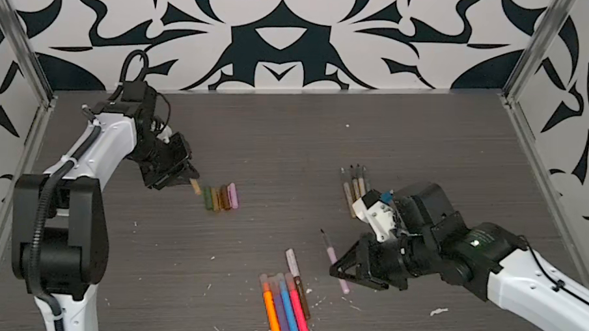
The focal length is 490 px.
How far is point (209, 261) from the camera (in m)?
0.952
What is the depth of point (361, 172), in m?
1.070
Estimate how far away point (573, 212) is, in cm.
104.2
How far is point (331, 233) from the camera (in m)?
0.979
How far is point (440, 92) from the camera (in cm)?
126.9
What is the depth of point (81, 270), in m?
0.552
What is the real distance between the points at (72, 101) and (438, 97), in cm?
92.8
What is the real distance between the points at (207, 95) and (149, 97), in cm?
42.7
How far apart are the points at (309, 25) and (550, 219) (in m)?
0.664
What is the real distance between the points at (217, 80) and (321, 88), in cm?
26.7
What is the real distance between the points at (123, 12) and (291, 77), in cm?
42.9
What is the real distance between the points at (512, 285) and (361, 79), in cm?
78.8
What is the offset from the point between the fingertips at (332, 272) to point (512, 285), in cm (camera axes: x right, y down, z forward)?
15.7, -5.0, -24.8
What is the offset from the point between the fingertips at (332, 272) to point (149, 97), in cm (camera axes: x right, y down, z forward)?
-30.7, -28.3, 7.2
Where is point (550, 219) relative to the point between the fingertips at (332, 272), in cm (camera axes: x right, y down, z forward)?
49.2, -4.6, 24.6
